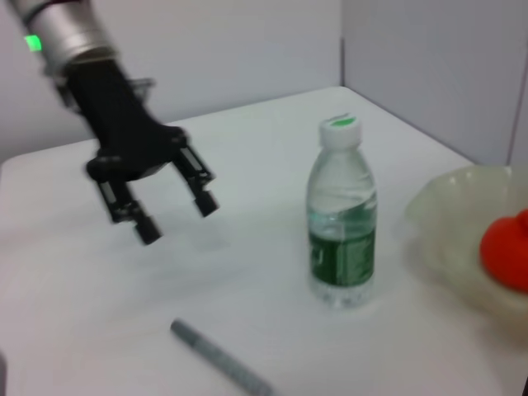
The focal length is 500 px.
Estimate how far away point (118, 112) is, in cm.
40.3
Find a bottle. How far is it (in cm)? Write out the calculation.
Location: (341, 204)
Endpoints: (307, 210), (376, 210)
Size in pixels = 376 - 307 = 69 px
Actual size ≈ 5.7 cm
Depth = focal length * actual size / size in pixels = 500 * 5.7 / 69 = 41.3 cm
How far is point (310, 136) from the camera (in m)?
0.766
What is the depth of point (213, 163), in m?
0.715
